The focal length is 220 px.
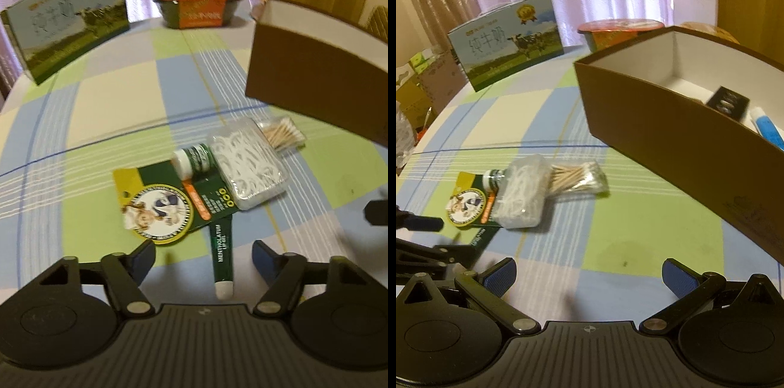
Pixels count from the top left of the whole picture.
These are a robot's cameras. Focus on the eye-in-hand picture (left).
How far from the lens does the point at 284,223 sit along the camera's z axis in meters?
0.21

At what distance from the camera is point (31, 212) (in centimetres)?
22.4

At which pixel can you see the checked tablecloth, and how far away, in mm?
(113, 98), 306 mm

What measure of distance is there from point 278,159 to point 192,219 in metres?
0.10

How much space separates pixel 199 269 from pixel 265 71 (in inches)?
9.78

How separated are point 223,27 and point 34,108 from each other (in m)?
0.46

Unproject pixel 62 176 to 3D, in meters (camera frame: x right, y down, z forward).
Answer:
(-0.165, -0.021, 0.246)

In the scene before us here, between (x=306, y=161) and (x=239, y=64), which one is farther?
(x=239, y=64)

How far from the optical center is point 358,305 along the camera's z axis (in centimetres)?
5.0

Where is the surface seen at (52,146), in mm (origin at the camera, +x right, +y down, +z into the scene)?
(-204, -67, 268)

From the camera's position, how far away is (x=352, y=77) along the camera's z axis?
0.19 meters

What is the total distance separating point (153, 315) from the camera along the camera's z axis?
0.06 meters

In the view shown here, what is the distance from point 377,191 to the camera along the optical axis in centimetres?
22.0

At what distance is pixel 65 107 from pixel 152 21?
1.213ft

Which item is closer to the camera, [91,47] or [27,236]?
[27,236]

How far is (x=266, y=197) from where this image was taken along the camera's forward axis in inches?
8.06

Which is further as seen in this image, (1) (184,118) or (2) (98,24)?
(2) (98,24)

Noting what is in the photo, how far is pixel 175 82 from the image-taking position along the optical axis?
318mm

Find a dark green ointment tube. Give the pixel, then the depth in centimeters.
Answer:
[221,256], 19.0 centimeters
